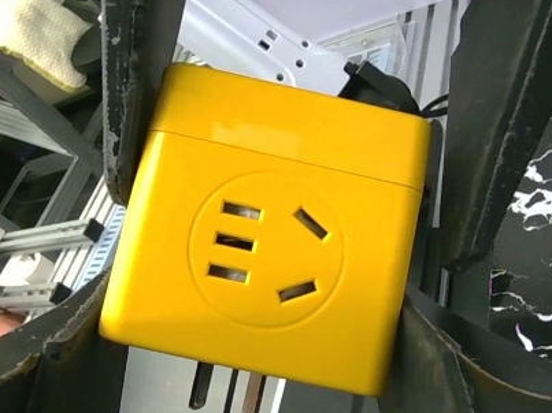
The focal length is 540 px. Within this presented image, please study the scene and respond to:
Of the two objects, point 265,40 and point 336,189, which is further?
point 265,40

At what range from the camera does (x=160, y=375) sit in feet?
1.797

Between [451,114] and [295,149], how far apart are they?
0.050 metres

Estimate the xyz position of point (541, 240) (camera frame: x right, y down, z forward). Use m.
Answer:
(0.205, 0.026, 0.420)

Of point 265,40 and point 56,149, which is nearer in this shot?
point 265,40

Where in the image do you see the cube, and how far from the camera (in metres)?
[266,234], 0.103 metres

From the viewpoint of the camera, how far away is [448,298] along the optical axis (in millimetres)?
436

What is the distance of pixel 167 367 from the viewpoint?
55.0 cm

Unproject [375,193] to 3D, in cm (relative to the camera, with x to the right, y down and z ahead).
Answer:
(1.9, -0.3, 10.6)

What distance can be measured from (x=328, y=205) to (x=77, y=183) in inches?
94.59

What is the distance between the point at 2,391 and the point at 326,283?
5.8cm

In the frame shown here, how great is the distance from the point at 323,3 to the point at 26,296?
0.586m

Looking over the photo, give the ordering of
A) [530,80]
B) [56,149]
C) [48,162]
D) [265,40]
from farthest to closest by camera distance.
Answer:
[48,162]
[56,149]
[265,40]
[530,80]

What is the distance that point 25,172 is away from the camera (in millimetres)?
2696

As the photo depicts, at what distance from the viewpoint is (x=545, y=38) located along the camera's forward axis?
0.317 ft

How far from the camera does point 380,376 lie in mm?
104

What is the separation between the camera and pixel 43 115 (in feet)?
7.318

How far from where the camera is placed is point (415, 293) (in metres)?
0.116
